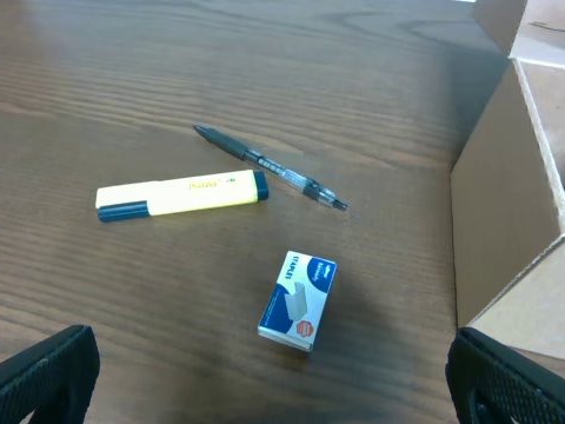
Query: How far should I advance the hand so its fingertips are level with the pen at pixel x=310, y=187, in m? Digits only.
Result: 0.188
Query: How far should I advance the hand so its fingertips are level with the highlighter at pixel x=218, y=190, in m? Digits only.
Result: 0.175
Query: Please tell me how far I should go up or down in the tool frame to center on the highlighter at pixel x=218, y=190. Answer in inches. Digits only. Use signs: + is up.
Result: -1.2
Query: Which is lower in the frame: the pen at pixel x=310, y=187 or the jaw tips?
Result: the jaw tips
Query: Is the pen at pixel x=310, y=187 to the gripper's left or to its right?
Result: right
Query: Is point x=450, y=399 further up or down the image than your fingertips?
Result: down
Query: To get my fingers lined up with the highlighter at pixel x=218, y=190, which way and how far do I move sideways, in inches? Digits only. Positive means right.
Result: -1.4
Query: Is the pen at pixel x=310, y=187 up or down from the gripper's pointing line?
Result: down
